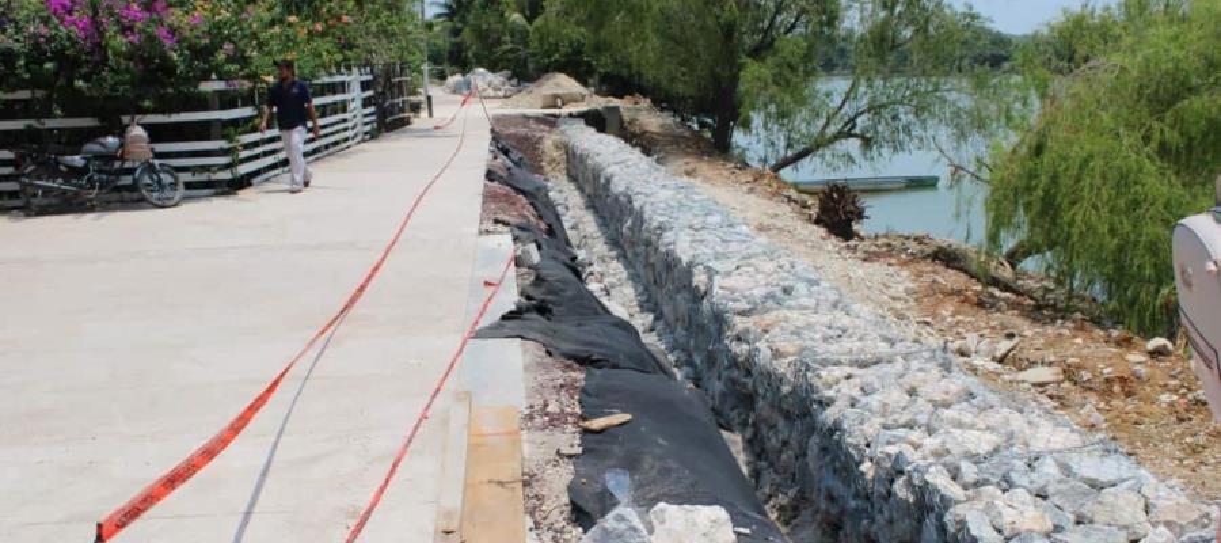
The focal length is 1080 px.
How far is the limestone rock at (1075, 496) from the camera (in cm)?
385.4
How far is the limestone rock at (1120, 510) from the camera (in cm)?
372.9
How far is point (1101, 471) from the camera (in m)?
4.047
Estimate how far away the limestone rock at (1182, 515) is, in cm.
366.4
